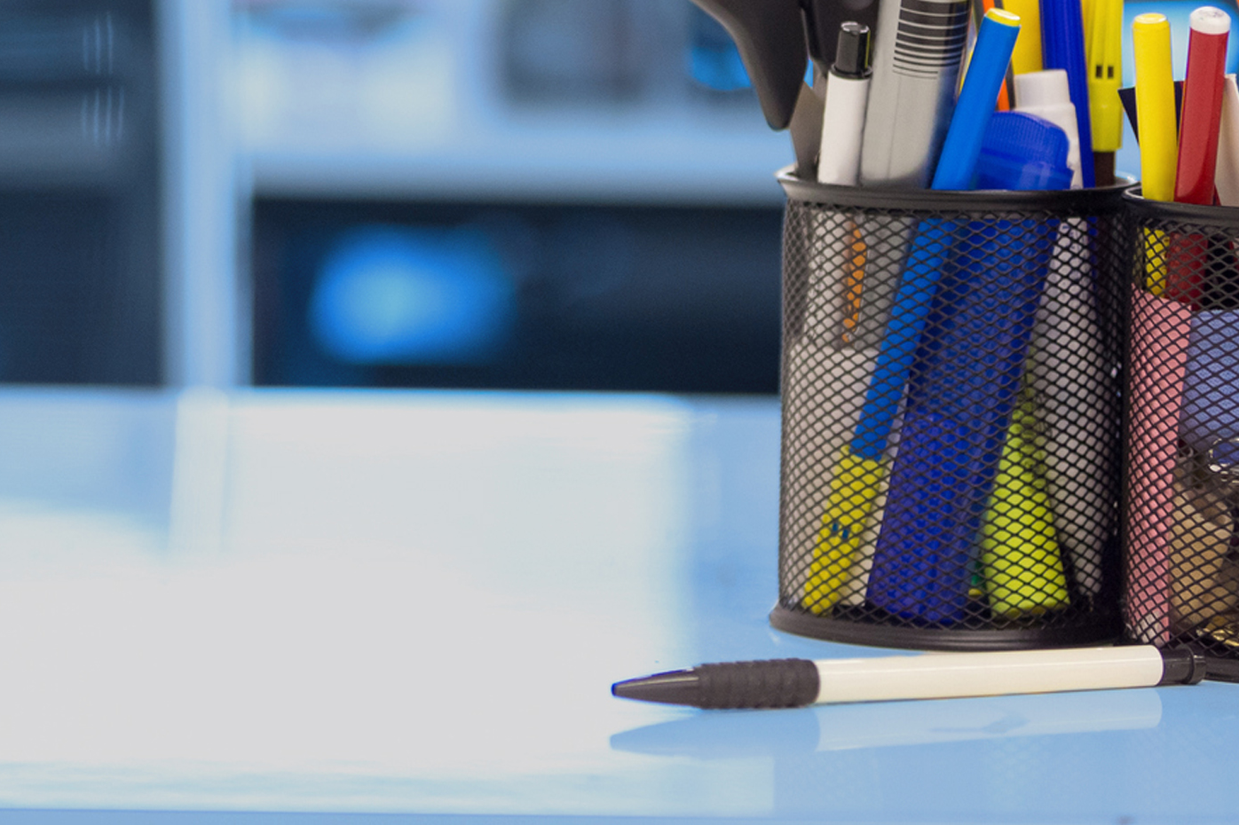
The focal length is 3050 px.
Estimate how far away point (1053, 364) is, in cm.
68.4
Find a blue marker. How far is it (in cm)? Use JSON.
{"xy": [968, 386], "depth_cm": 67.5}
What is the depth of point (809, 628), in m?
0.692
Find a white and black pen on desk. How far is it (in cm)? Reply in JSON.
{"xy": [918, 679], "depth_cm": 65.0}
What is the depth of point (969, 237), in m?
0.672
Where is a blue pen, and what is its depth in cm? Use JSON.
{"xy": [903, 333], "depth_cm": 67.8}
